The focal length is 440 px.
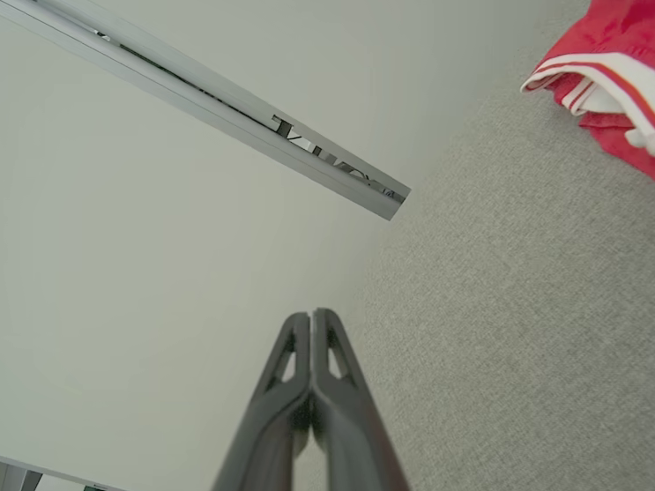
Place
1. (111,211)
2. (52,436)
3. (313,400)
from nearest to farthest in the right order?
(313,400)
(111,211)
(52,436)

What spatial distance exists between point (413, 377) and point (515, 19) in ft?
1.945

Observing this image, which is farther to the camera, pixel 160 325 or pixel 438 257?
pixel 160 325

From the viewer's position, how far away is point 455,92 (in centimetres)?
69.3

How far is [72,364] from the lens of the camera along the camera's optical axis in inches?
33.92

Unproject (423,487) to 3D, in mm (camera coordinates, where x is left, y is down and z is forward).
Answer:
(-51, 129, 224)

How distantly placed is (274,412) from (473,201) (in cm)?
27.9

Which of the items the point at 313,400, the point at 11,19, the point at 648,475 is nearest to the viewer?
the point at 313,400

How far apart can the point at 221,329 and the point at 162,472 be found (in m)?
0.473

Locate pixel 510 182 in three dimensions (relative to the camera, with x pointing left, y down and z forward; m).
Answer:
(-0.117, -0.040, 0.291)

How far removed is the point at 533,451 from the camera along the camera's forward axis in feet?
0.599

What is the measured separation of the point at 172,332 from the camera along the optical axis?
0.844 m

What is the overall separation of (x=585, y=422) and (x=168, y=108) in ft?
2.207

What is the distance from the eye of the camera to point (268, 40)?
64.8 centimetres

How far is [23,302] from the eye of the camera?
79.4 cm

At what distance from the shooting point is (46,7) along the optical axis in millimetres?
609

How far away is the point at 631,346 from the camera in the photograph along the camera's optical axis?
0.557 feet

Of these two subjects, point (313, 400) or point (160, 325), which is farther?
point (160, 325)

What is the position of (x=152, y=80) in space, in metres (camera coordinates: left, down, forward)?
(0.263, -0.246, 0.657)

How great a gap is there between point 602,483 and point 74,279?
852 millimetres

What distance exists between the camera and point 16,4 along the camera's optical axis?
598 mm

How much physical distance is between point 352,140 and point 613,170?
0.525 meters

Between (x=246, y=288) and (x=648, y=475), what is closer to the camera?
(x=648, y=475)
